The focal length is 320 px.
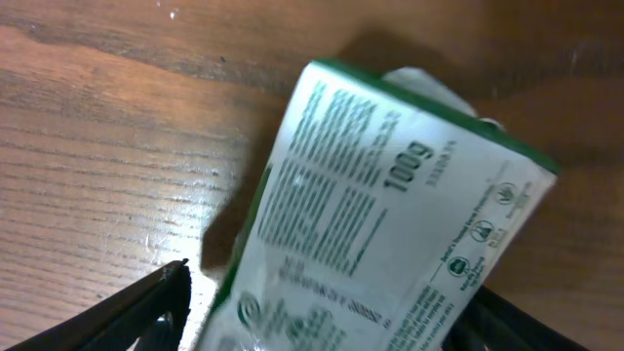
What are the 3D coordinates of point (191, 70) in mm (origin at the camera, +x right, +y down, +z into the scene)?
(-35, -31, 93)

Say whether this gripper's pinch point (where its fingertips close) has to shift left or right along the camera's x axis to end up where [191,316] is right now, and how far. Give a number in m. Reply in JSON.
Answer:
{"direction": "left", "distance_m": 0.041}

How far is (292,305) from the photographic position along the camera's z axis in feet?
0.239

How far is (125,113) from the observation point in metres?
0.098

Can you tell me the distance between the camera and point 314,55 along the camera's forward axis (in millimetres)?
89

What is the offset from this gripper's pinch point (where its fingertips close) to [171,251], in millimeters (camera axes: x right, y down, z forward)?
(-46, -9, 11)

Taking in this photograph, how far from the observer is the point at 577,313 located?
0.094m

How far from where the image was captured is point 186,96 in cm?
9.5

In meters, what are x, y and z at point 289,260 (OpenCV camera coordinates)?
(-0.004, 0.020, 0.071)

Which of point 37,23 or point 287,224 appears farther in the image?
point 37,23

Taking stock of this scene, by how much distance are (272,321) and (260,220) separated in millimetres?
24

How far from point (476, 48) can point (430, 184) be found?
4.6 cm

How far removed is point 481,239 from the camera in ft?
0.209

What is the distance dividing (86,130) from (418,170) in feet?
0.334

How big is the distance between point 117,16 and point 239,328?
95 mm

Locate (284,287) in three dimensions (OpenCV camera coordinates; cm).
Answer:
(-0.6, 2.6, 7.2)

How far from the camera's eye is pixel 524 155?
0.196 feet

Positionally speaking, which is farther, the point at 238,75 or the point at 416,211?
the point at 238,75

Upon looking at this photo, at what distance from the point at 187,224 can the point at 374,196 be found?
0.218 feet

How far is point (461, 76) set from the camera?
0.086 meters

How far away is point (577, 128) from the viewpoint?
0.278 feet

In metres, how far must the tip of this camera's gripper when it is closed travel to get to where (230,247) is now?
0.029

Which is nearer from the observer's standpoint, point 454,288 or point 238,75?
point 454,288

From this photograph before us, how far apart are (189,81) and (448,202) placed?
7.8 cm
